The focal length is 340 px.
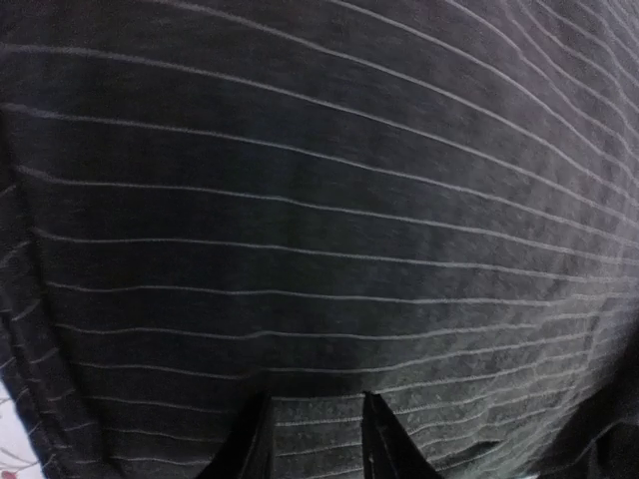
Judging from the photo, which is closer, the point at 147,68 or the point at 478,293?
the point at 147,68

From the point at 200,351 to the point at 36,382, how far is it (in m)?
0.051

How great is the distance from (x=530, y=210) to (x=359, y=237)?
0.070 meters

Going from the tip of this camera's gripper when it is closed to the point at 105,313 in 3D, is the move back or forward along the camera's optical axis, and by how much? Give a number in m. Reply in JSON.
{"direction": "back", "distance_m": 0.023}

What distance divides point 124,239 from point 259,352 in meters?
0.045

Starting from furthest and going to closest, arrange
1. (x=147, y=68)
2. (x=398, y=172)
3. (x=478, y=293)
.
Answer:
(x=478, y=293)
(x=398, y=172)
(x=147, y=68)

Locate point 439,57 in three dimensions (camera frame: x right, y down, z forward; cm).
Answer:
(3.4, -4.9, 8.1)

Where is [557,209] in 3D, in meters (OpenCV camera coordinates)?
(0.096, -0.010, 0.113)

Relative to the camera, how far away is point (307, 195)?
0.080m

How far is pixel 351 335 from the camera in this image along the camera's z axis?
0.307 ft

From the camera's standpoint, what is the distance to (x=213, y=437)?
8.8 cm

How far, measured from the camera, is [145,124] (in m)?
0.064

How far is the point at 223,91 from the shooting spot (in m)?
0.068

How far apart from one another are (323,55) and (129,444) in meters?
0.122

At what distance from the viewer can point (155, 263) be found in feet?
0.238

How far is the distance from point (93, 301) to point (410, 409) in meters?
0.109

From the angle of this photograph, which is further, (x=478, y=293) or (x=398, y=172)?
(x=478, y=293)

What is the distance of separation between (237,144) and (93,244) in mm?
41

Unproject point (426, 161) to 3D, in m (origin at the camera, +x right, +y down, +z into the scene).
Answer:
(0.030, -0.020, 0.088)

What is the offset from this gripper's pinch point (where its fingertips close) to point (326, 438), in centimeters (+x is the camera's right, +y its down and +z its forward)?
(0.3, 1.9, 1.0)

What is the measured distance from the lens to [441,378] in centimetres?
11.1

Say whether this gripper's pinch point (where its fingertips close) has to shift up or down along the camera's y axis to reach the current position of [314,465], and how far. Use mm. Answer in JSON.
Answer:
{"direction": "down", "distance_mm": 32}

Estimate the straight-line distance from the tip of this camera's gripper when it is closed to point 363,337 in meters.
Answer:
0.026

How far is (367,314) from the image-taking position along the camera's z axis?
0.094 m

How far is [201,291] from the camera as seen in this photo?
7.8 centimetres

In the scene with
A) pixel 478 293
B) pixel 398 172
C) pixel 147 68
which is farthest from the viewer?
pixel 478 293

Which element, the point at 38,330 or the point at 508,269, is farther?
the point at 508,269
